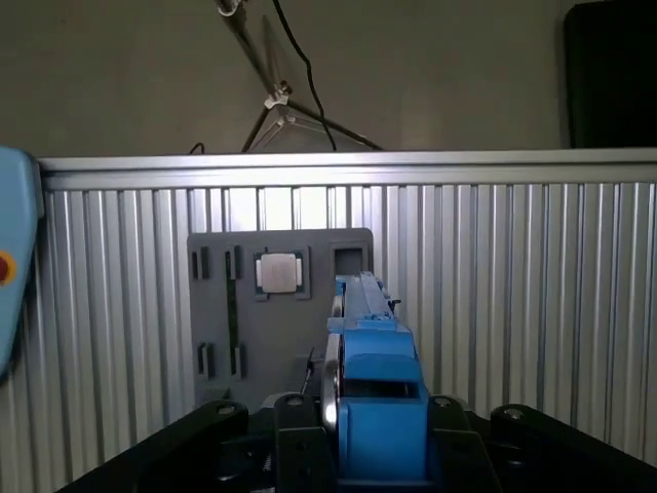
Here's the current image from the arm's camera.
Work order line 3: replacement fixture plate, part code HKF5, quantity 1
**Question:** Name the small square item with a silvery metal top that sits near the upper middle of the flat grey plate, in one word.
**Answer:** Chip

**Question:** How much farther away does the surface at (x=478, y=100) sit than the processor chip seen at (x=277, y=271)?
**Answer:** 806 millimeters

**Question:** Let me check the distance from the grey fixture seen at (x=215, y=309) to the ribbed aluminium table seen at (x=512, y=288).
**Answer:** 339 millimeters

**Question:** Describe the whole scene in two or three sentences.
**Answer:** A ribbed silver table fills most of the view, with a flat grey fixture lying on it and a blue and black gripper coming in from the bottom edge. Beyond the table is a plain greyish floor with the legs of a metal stand and a black cable. Part of a light blue object with an orange and red round spot shows at the left edge, and a dark object is at the upper right.

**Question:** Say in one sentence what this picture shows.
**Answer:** A blue and black gripper reaches over a grey fixture holding a small square chip on a ribbed metal table.

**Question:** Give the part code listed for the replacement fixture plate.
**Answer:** The part code is HKF5.

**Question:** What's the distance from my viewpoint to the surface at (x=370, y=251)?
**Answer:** 449 millimeters

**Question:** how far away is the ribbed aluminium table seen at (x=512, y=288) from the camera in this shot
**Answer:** 456 millimeters

